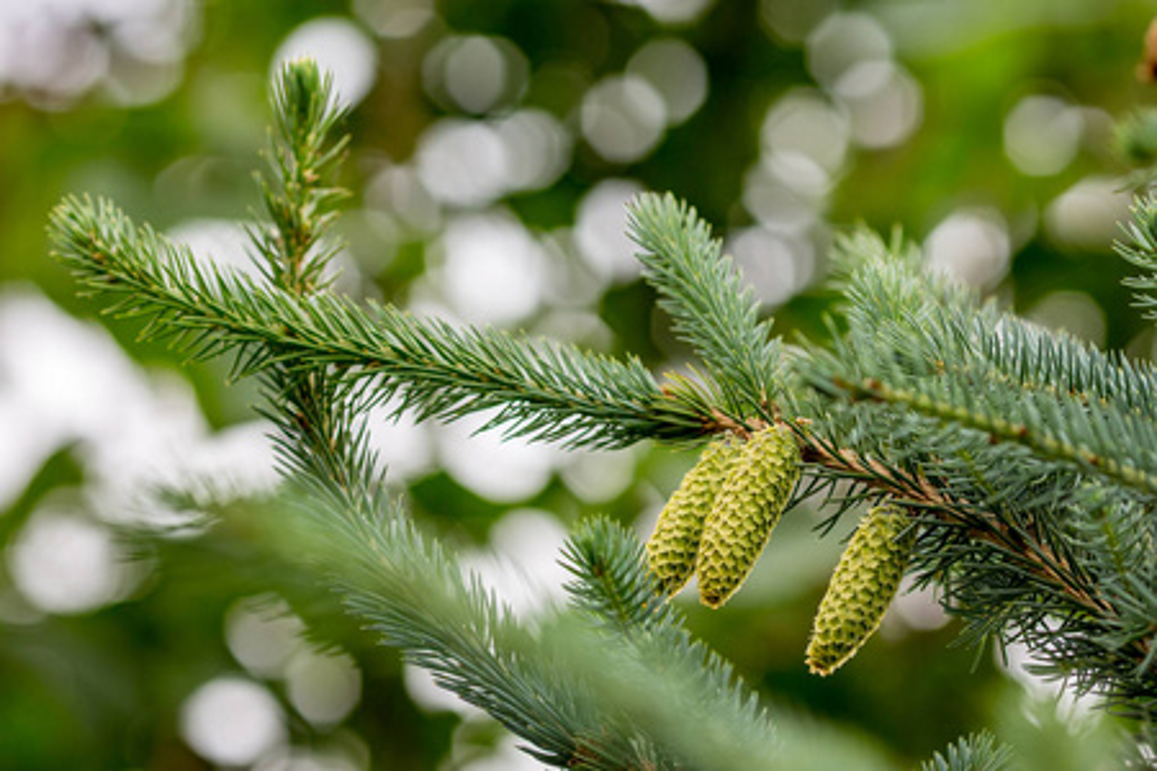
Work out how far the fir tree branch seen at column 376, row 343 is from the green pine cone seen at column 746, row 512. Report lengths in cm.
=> 13.0
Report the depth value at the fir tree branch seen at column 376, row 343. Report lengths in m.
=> 0.556
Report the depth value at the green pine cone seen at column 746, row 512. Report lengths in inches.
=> 20.4
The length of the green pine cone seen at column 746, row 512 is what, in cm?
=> 5.7
